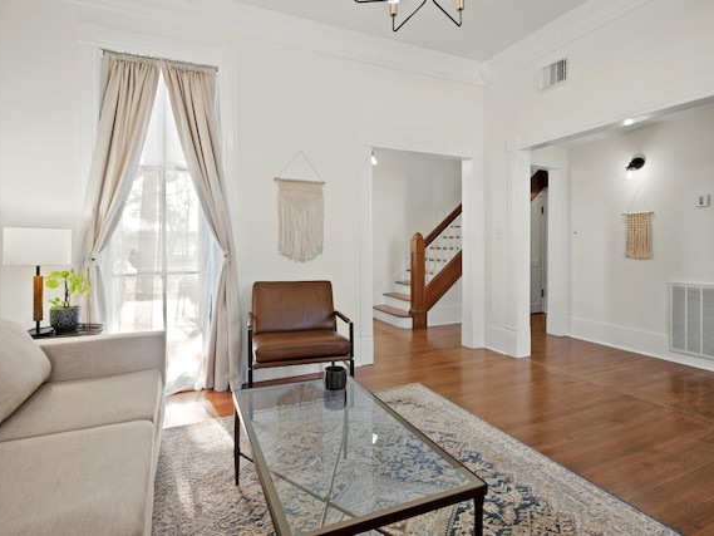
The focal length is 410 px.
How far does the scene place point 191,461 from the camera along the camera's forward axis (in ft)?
7.63

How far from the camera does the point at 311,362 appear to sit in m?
3.16

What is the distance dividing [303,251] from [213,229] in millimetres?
822

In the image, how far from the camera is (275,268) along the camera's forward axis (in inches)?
152

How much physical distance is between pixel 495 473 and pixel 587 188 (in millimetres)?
4314

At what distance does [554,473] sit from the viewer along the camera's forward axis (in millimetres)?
2148

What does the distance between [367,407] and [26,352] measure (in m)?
1.65

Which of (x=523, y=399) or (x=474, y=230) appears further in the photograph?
(x=474, y=230)

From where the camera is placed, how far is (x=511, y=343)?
14.8 ft

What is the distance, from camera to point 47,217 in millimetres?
3092

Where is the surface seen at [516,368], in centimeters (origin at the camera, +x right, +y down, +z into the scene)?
(157, 99, 404)

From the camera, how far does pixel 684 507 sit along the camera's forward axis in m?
1.88

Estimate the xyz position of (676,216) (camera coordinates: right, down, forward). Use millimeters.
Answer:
(3369, -541, 4304)

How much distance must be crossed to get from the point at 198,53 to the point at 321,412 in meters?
3.12

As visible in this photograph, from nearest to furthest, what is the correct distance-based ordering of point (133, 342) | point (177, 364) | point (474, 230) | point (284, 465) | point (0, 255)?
point (284, 465) → point (133, 342) → point (0, 255) → point (177, 364) → point (474, 230)

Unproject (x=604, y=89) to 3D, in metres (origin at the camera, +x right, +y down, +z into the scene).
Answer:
(2.12, -1.53, 3.51)

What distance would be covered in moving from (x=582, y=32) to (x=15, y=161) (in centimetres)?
471

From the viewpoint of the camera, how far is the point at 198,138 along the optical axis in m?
3.46

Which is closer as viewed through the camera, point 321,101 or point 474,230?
point 321,101

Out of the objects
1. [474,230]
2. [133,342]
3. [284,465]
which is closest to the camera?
[284,465]

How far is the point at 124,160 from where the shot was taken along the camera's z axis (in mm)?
3233

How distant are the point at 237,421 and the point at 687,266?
462cm
